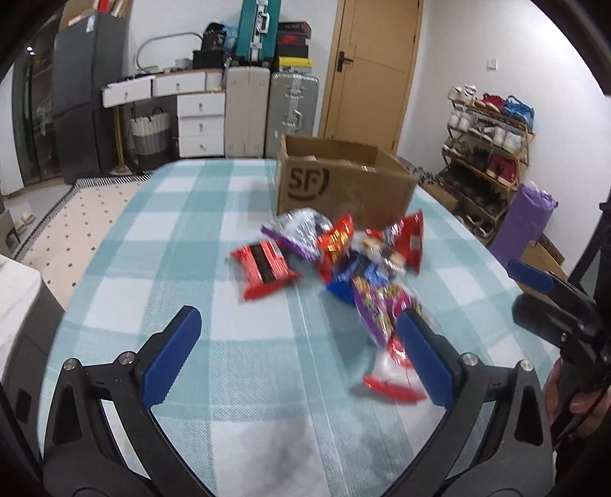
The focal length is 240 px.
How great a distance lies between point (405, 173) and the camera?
348mm

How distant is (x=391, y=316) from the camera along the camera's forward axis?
19.2 cm

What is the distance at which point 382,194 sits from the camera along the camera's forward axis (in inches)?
13.39

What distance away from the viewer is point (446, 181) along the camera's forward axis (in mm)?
1539

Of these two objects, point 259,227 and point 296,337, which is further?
point 259,227

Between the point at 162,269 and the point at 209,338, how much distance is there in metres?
0.116

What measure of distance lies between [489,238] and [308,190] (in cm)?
161.0

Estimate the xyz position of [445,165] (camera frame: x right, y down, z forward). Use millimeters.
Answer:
(1413, -723, 1855)

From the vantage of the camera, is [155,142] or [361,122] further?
[361,122]

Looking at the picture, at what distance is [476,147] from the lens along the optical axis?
51.70 inches

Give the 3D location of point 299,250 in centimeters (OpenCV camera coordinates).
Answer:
(0.2, 1.1, 28.5)

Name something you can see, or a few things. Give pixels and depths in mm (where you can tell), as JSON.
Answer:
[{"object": "shoe rack", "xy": [492, 150]}, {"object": "black band", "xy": [263, 268]}, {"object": "purple candy bag", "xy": [378, 305], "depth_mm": 199}, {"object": "teal checked tablecloth", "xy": [183, 245], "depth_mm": 300}, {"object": "red bag", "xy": [411, 236], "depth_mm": 308}, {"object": "open cardboard box", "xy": [343, 187], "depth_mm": 331}]

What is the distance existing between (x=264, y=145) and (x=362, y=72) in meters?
1.341

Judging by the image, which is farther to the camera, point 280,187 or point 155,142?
point 155,142

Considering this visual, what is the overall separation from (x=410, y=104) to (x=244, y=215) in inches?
105.61

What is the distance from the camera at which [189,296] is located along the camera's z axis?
234mm

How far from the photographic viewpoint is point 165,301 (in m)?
0.222

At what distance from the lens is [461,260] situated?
349 mm
